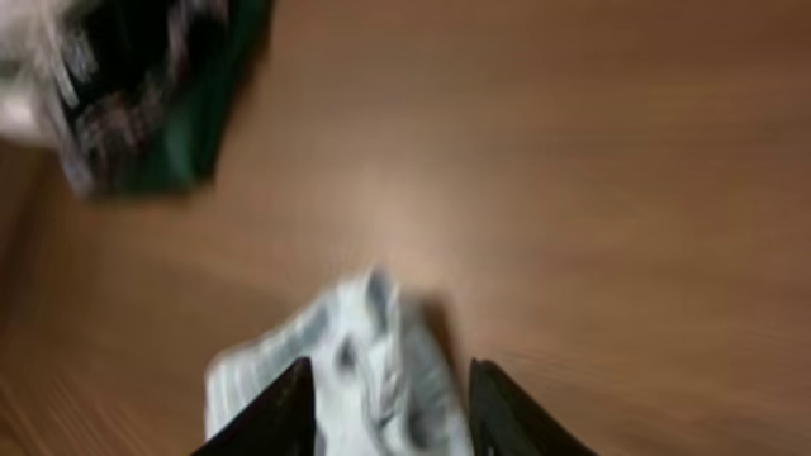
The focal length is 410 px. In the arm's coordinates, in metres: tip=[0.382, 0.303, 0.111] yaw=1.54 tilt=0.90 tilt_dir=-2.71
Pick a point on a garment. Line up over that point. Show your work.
Garment: at (387, 405)
Going straight down, the gripper lands at: (524, 377)
Error right in the image: about -0.057 m
Error up in the image: about -0.014 m
Image right, in the arm's axes = (cos(yaw), sin(yaw)) = (cos(1.54), sin(1.54)) = (0.031, 1.000)
Image up, in the arm's axes = (-sin(yaw), cos(yaw)) = (-1.000, 0.031)
Move = error right * image right + error up * image up = -0.057 * (0.031, 1.000) + (-0.014) * (-1.000, 0.031) = (0.012, -0.057) m
Target = tip + move = (0.382, 0.303) + (0.012, -0.057) = (0.394, 0.246) m
Distance to move = sqrt(0.012^2 + (-0.057)^2) = 0.058 m
Lined up already (within 0.02 m)? 0.058 >= 0.02, so no
